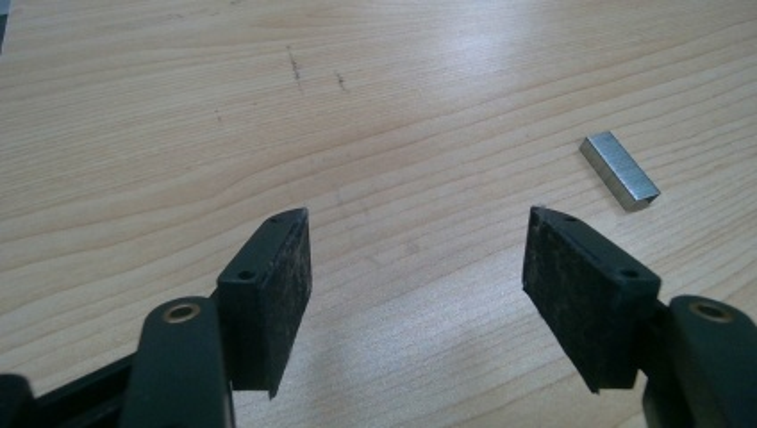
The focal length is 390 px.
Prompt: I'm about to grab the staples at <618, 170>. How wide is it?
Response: Approximately 1.4 cm.

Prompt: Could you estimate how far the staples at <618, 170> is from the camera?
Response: Close to 16.1 cm.

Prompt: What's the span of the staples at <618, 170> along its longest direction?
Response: It's 3.8 cm long.

